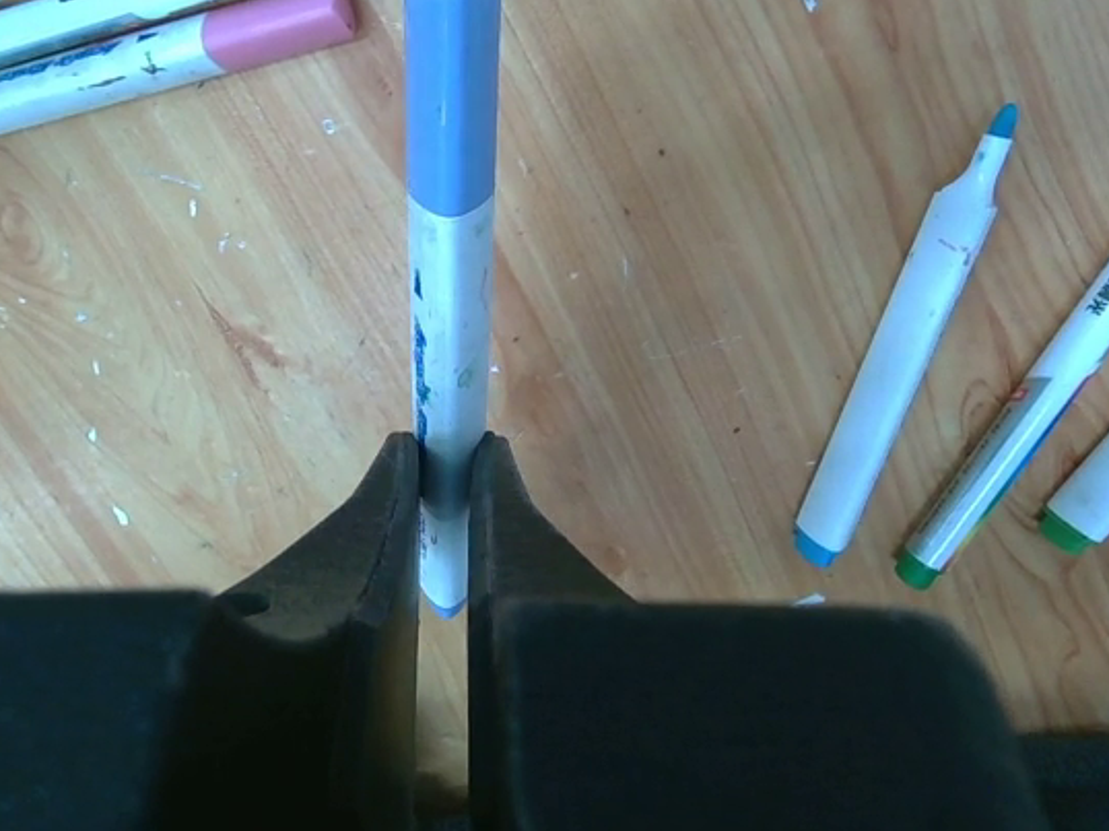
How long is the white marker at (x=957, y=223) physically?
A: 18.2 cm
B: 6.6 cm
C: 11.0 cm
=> C
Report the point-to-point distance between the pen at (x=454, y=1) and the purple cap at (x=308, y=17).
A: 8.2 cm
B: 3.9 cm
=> A
